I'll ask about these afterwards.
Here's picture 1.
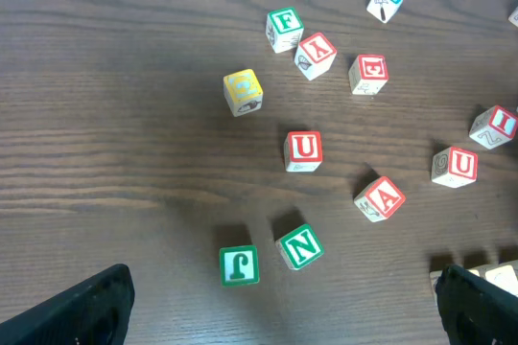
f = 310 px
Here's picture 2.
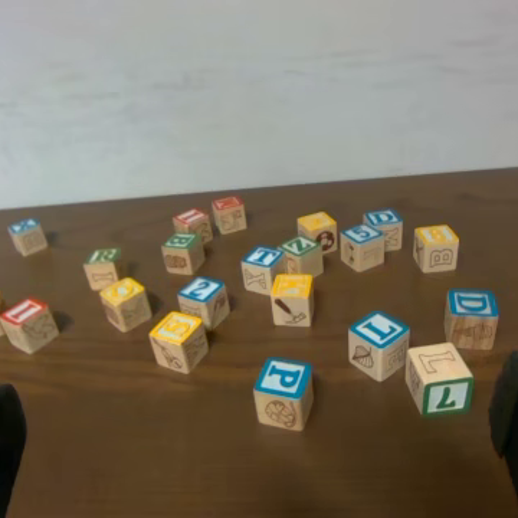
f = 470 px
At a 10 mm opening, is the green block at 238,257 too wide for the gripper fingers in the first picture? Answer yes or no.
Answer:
Yes.
